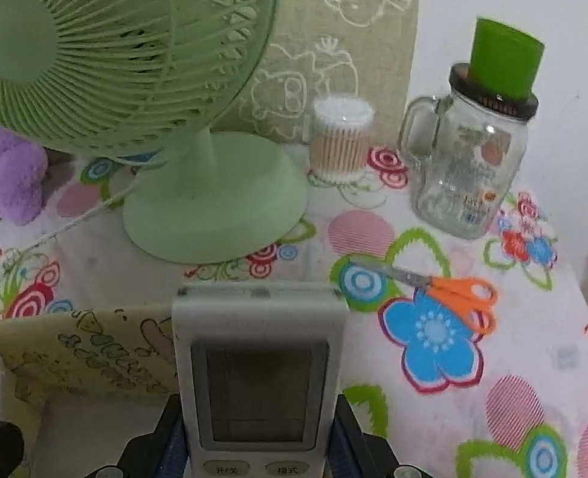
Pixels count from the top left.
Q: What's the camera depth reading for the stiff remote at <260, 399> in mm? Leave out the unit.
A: 93
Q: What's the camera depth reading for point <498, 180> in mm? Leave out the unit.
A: 262
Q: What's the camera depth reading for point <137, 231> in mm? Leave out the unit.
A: 308
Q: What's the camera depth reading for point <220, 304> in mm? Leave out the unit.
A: 87
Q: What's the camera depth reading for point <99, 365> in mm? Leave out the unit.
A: 163
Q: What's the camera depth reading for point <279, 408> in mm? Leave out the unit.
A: 94
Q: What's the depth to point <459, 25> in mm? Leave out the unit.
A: 308
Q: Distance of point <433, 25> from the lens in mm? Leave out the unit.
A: 313
